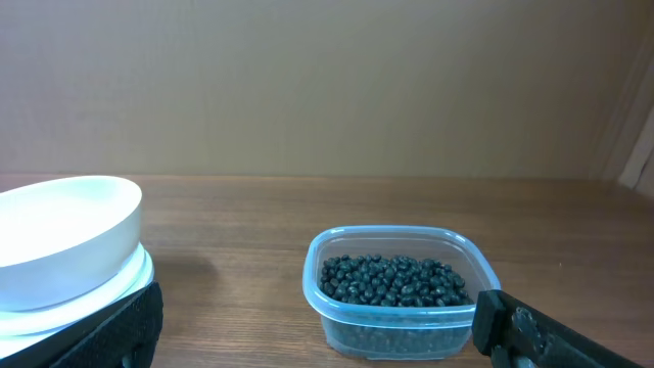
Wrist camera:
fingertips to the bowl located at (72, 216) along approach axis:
258 mm
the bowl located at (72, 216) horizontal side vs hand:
left
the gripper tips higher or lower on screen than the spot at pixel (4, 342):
higher
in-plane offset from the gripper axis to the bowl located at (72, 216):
295 mm to the left / 122 mm down
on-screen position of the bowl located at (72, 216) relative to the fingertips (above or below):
above
